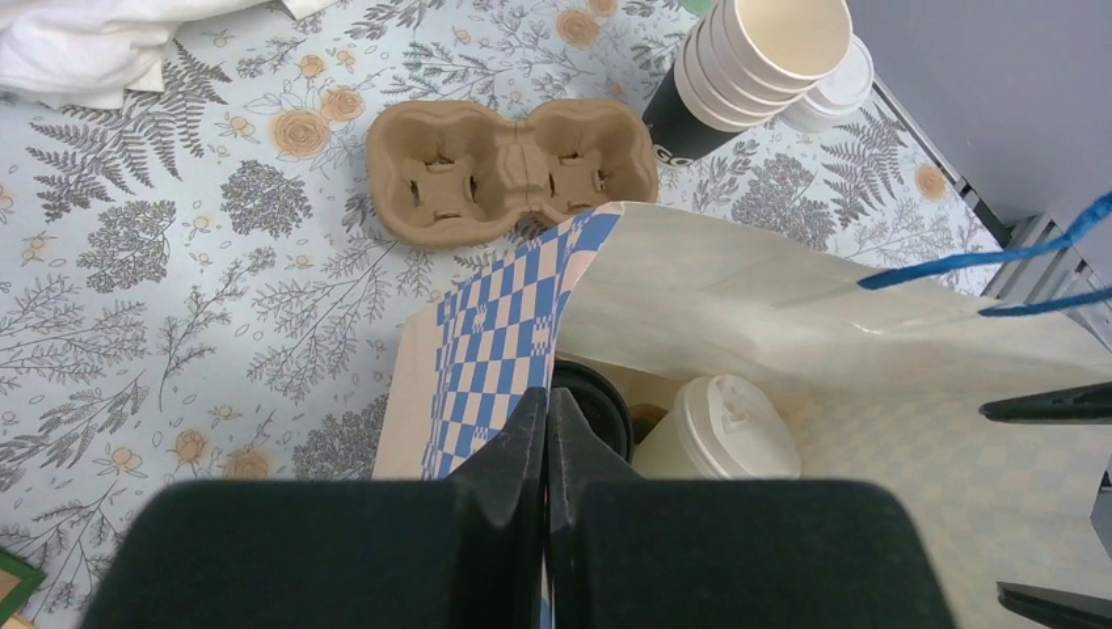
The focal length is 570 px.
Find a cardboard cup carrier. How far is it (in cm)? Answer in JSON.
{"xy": [512, 171], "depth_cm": 40.9}
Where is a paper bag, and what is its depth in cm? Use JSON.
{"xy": [786, 300], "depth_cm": 23.9}
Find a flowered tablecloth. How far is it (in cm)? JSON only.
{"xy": [197, 262], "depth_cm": 39.4}
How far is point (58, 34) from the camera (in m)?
0.350
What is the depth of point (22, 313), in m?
0.361
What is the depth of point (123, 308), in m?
0.377
